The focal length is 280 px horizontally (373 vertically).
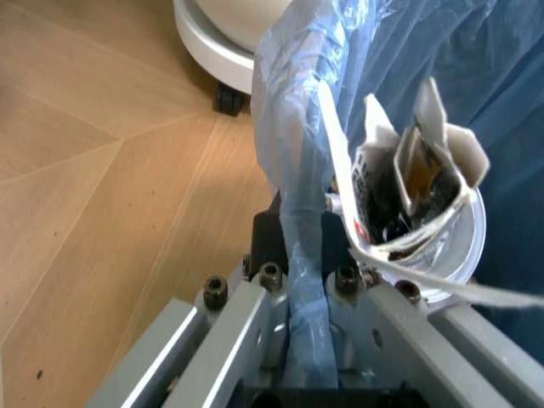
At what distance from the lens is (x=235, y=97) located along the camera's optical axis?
522 millimetres

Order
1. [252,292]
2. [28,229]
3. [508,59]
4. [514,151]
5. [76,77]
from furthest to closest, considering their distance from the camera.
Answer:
[76,77]
[28,229]
[514,151]
[508,59]
[252,292]

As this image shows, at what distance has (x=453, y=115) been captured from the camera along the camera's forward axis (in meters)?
0.196

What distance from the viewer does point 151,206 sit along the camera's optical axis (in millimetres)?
458

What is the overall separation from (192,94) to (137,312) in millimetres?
328

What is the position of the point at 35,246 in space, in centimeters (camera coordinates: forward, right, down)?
(41.3, -35.4, 4.8)

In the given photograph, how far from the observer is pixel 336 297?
89 mm

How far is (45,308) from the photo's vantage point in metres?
0.383

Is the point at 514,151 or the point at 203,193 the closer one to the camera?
the point at 514,151

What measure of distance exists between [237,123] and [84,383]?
39.2 cm

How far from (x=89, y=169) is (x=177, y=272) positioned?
212 millimetres

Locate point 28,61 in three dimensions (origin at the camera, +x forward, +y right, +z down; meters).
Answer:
(0.541, -0.476, -0.212)

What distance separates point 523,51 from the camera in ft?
0.522

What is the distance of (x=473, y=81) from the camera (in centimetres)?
17.8

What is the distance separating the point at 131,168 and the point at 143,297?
17.7cm

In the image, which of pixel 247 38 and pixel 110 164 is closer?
pixel 247 38

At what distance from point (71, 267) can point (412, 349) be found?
0.477m

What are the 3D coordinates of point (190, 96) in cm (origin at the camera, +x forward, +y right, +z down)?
(55.5, -15.9, -16.4)

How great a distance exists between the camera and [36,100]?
0.509 m

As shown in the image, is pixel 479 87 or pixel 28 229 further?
pixel 28 229

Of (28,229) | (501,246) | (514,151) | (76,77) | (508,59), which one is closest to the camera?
(508,59)

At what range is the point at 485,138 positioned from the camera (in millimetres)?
195

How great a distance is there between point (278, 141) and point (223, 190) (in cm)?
39.3
